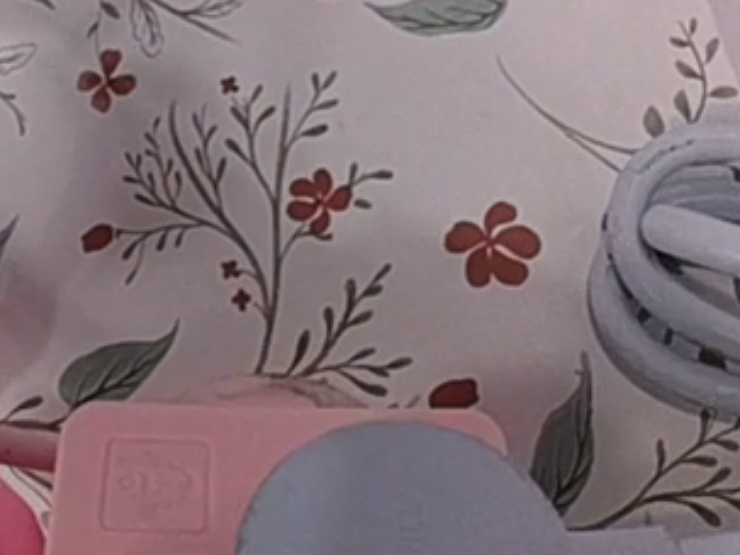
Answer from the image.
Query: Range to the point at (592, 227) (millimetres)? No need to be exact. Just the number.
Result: 153
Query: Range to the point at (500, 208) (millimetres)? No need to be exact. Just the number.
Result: 157
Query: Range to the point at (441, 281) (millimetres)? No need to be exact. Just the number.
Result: 158
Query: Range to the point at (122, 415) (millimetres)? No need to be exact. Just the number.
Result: 104
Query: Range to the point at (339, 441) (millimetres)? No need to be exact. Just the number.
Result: 89
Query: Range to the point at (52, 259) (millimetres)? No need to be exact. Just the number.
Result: 176
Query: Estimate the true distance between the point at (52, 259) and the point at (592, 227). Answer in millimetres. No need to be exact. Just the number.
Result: 115
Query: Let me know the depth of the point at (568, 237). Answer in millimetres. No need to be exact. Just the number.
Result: 154
